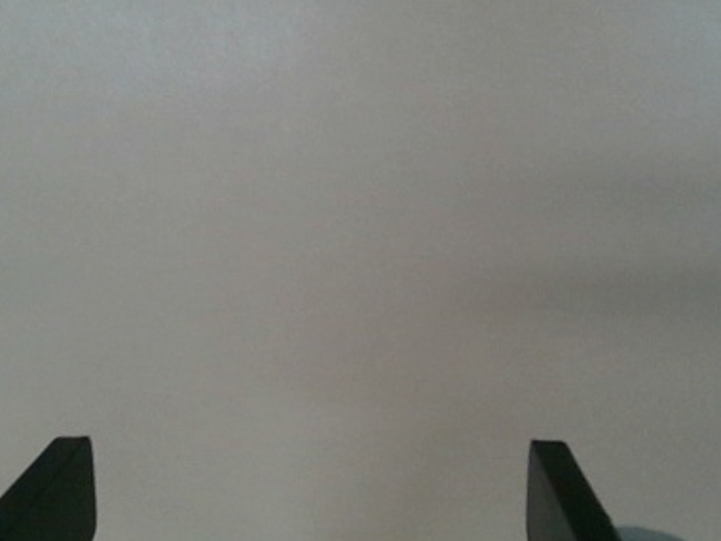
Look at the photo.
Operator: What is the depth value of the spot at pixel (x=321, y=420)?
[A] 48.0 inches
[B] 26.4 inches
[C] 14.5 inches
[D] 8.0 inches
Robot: B
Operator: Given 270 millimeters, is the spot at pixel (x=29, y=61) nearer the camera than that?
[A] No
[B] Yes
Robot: A
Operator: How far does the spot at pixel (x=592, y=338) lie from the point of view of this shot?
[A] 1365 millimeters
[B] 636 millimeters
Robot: B
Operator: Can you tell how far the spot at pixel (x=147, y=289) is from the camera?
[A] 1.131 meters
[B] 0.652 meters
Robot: B
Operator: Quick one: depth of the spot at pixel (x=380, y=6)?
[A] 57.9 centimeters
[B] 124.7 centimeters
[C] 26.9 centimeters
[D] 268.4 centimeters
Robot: A
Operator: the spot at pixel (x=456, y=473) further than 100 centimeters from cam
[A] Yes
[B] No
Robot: B
